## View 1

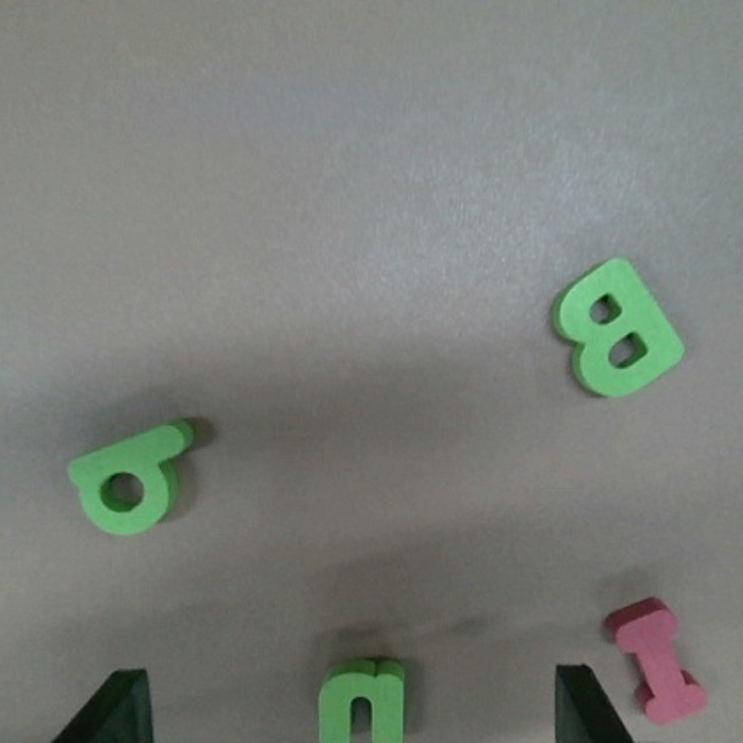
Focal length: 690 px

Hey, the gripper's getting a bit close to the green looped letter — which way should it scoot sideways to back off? right
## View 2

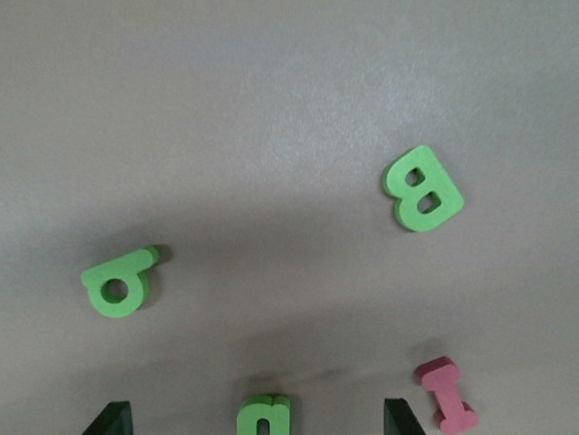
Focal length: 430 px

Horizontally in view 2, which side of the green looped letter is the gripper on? right
